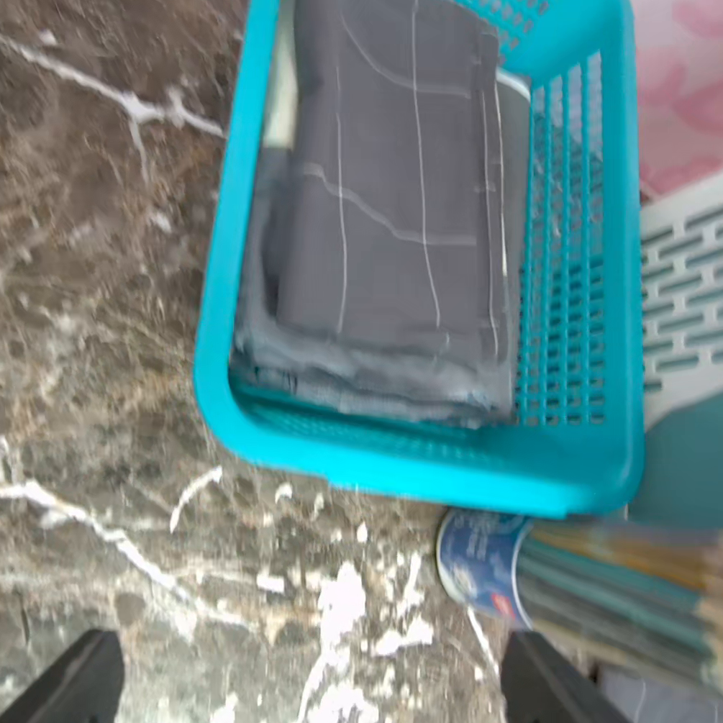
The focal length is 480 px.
Operator: What would it take, sideways and vertically, for the arm to point at the folded dark grey pillowcase at [390, 198]? Tell me briefly.
Robot: Adjust 4.3 centimeters right and 5.2 centimeters up.
Operator: Approach-axis distance from fingertips to the folded dark grey pillowcase at [390, 198], please. Tell me briefly.
Robot: 22.2 centimeters more.
